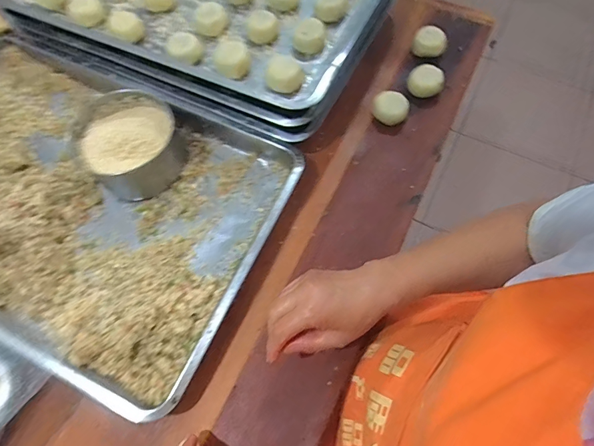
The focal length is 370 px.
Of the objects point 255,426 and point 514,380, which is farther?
point 255,426

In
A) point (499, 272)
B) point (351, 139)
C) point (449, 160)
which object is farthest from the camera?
point (449, 160)

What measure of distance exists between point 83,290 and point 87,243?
68mm

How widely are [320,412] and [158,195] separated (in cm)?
37.3

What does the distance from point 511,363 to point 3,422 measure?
0.48 m

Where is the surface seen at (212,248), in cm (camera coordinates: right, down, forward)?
(-11.9, 3.6, 52.6)

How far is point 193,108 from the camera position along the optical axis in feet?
1.85

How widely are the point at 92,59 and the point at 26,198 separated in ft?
0.81

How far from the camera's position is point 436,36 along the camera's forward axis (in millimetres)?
607

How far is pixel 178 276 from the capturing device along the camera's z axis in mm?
495

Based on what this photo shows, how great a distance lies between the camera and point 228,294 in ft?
1.50

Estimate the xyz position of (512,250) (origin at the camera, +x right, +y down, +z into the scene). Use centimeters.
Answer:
(22.9, 2.9, 39.6)

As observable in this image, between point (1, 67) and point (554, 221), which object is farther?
point (1, 67)

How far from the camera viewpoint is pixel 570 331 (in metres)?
0.23

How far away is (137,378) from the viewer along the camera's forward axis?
1.469 feet

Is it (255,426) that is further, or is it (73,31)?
(73,31)

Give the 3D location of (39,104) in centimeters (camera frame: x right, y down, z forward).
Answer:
(-43.6, -20.0, 62.9)

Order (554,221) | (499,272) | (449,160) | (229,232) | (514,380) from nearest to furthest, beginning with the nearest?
1. (514,380)
2. (554,221)
3. (499,272)
4. (229,232)
5. (449,160)

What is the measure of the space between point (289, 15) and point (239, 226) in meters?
0.36

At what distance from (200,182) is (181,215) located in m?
0.06

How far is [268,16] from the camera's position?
0.57 metres

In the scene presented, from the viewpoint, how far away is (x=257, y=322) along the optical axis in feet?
1.59

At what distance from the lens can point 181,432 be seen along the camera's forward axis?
0.45 metres
